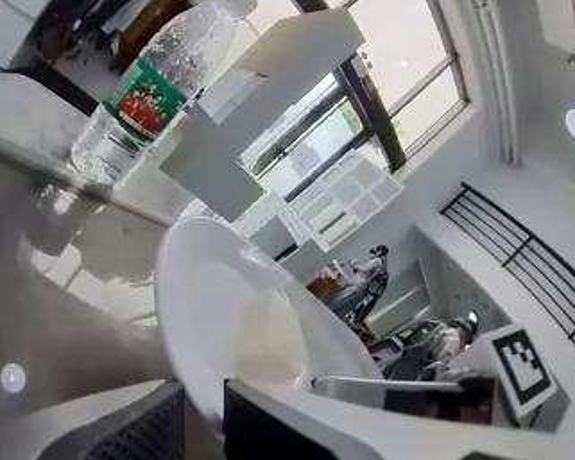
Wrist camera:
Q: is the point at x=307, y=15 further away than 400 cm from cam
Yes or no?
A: No
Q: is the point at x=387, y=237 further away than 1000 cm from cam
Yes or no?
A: No
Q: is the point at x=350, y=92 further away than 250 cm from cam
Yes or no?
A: Yes
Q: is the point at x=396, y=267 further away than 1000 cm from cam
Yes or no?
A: No
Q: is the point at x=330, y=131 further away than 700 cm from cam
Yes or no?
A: No
